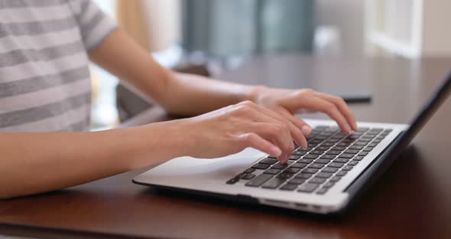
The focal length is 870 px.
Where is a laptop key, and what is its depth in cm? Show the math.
Position in the image: (258, 180)
Opposite edges: (246, 185), (271, 175)
Apparent size = √((271 − 246)² + (185 − 175)²) = 27 px
Physical size ≈ 3.1 cm
Distance from the camera = focal length × physical size ÷ apparent size = 870 × 3.1 ÷ 27 = 99.9 cm
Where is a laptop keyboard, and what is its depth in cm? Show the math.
Position in the image: (315, 161)
Opposite edges: (229, 184), (390, 130)
Apparent size = √((390 − 229)² + (184 − 130)²) = 170 px
Physical size ≈ 20.1 cm
Distance from the camera = focal length × physical size ÷ apparent size = 870 × 20.1 ÷ 170 = 102.9 cm
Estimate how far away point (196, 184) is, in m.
0.990
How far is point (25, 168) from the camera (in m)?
1.011
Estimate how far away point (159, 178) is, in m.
1.028
